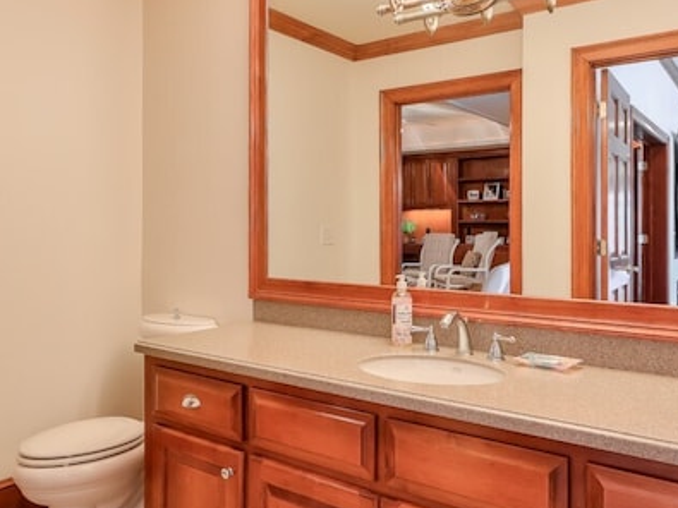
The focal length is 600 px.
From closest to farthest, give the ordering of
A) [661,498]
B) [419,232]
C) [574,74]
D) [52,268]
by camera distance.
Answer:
[661,498], [574,74], [419,232], [52,268]

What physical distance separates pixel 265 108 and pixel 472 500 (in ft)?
5.46

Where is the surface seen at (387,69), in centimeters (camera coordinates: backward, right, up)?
(-211, 17, 66)

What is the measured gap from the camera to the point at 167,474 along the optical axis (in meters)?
1.94

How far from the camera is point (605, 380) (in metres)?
1.49

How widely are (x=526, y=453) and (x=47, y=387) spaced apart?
83.2 inches

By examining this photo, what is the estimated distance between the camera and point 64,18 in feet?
8.37

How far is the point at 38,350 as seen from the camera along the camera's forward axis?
100 inches

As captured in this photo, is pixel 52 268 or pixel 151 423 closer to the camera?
pixel 151 423

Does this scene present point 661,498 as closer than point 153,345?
Yes

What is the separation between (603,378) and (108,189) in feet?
7.29

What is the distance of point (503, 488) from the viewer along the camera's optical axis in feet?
4.11

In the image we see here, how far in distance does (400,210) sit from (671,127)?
87 cm

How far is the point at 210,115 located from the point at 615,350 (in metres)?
1.84

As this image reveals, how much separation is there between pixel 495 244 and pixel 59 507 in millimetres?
1803

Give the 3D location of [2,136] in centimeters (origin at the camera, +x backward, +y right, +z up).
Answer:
(-238, -135, 47)

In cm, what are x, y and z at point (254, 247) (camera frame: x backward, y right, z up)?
(-242, -34, 3)

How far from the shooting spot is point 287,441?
1619 millimetres

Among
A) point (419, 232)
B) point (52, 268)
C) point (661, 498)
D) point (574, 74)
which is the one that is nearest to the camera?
point (661, 498)

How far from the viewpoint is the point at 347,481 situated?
4.92ft

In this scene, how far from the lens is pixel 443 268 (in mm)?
1975

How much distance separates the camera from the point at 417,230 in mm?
2059

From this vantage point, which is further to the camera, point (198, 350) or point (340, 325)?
point (340, 325)
